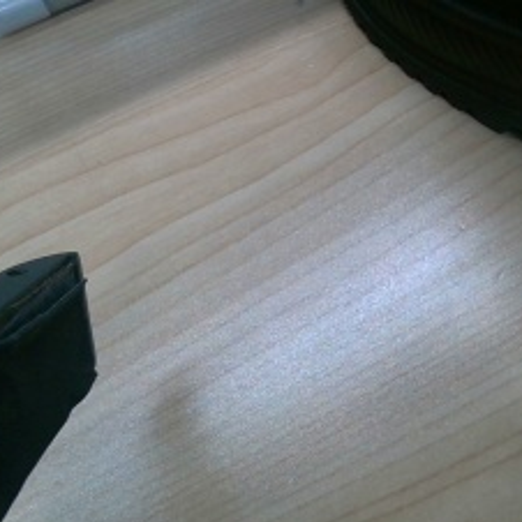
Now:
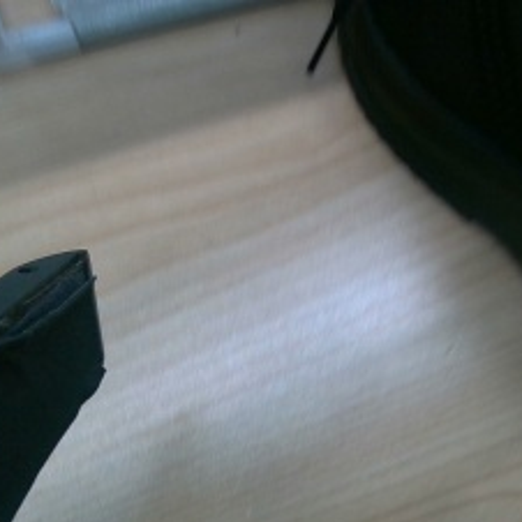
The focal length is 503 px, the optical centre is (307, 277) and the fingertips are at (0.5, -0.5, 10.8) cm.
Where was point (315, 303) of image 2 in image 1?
[335, 243]
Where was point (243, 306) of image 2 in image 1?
[255, 256]
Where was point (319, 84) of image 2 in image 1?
[312, 10]
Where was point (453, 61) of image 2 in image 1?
out of view
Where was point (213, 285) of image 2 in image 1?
[220, 239]
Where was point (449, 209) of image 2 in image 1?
[473, 122]
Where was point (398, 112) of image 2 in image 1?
[403, 18]
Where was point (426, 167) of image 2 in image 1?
[441, 80]
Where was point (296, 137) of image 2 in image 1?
[294, 69]
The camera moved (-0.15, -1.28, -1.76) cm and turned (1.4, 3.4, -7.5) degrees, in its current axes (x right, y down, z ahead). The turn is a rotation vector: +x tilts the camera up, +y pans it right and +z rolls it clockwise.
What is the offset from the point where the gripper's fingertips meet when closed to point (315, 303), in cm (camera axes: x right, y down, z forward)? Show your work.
In image 1: (335, 243)
Lens distortion: small
Corrected for the turn = (335, 243) rotated by (-1.4, -3.4, 7.5) degrees = (309, 257)
Shift in y = 257 - 303 = -46 px
Pixels from centre = 257 - 277 = -20 px
Depth = (focal length × move down - pixels from centre × move ahead) / shift = (503 × (-1.28) - (-20) × (-1.76)) / (-46) = (-643.84 - 35.2) / (-46) = -679.04 / (-46) = 14.8 cm
Right of the camera = (x - centre x) × depth / focal length = (315 - 307) × 14.8 / 503 = 0.2 cm
Down from the camera = (y - centre y) × depth / focal length = (303 - 277) × 14.8 / 503 = 0.8 cm
From the fingertips = (right, down, depth) - fingertips = (0.2, 0.8, 14.8) - (0.5, -0.5, 10.8) = (-0.3, 1.3, 4.0) cm
Is that point where the fingertips would close? no
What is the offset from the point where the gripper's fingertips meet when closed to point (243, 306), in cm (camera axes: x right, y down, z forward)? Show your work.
In image 1: (255, 256)
Lens distortion: small
Corrected for the turn = (255, 256) rotated by (-1.4, -3.4, 7.5) degrees = (227, 260)
Shift in y = 260 - 306 = -46 px
Pixels from centre = 260 - 277 = -17 px
Depth = (focal length × move down - pixels from centre × move ahead) / shift = (503 × (-1.28) - (-17) × (-1.76)) / (-46) = (-643.84 - 29.92) / (-46) = -673.76 / (-46) = 14.6 cm
Right of the camera = (x - centre x) × depth / focal length = (243 - 307) × 14.6 / 503 = -1.9 cm
Down from the camera = (y - centre y) × depth / focal length = (306 - 277) × 14.6 / 503 = 0.8 cm
From the fingertips = (right, down, depth) - fingertips = (-1.9, 0.8, 14.6) - (0.5, -0.5, 10.8) = (-2.4, 1.3, 3.8) cm
Is that point where the fingertips would close? no
